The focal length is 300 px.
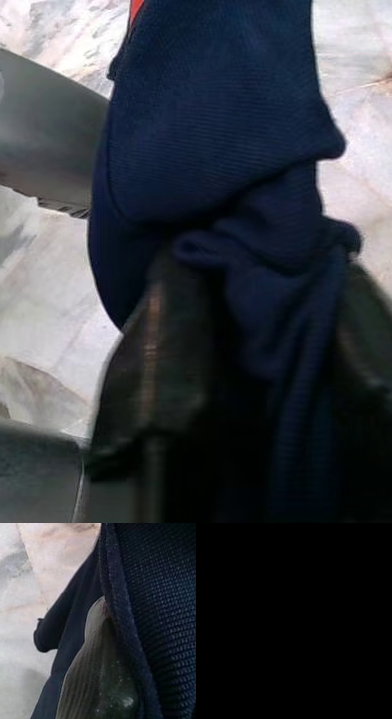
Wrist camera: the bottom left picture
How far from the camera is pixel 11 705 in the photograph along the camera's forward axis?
78.8 cm

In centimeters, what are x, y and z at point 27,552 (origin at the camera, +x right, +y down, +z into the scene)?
(-22.4, -22.1, 96.0)

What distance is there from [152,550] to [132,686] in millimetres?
28

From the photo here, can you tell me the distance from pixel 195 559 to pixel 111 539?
0.019 m

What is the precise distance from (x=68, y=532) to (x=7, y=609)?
357mm

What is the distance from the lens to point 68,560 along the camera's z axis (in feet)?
3.282

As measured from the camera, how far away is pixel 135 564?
0.203 ft

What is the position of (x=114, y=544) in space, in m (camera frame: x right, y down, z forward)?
(0.004, -0.017, 0.064)

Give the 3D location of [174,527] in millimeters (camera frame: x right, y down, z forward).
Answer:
(16, -19, 59)

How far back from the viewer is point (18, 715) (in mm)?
784

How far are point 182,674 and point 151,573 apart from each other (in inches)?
0.81

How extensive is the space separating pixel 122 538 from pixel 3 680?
79.7 centimetres

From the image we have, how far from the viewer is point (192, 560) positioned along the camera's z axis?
2.30 inches

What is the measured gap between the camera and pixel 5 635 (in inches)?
33.39

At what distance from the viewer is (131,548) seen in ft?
0.206

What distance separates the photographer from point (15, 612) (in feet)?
2.888

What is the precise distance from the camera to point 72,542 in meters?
1.030
